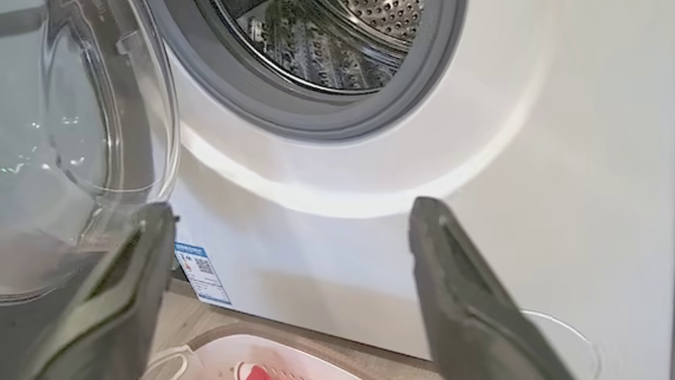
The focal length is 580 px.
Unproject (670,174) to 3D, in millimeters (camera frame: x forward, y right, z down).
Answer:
(415, 229, -12)

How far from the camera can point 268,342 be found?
1.980 ft

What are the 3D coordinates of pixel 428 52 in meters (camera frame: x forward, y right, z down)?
(0.458, 0.073, -0.110)

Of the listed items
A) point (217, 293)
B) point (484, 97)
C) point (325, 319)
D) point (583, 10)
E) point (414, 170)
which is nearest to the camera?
point (583, 10)

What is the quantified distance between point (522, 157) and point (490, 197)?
0.053 metres

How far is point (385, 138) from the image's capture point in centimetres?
53.7

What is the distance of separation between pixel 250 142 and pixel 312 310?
24.2 centimetres

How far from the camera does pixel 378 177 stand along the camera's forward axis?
0.567m

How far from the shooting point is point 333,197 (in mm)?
605

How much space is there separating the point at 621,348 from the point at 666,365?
0.035 meters

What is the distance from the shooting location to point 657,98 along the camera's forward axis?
1.262 feet

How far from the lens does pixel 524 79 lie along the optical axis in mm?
430

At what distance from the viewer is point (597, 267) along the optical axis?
0.495m

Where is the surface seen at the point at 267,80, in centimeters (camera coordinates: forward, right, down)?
(59.9, -7.4, -11.5)

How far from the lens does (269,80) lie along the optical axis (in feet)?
1.964

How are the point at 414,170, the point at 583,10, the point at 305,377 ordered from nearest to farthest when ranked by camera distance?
the point at 583,10, the point at 414,170, the point at 305,377

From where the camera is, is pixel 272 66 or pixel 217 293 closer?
pixel 272 66

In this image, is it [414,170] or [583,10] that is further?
[414,170]

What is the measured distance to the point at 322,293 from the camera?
0.707 m

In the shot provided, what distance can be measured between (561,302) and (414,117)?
0.209 metres

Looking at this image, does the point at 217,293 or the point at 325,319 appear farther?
the point at 217,293

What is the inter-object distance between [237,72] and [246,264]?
0.268 metres

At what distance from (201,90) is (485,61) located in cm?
30.9
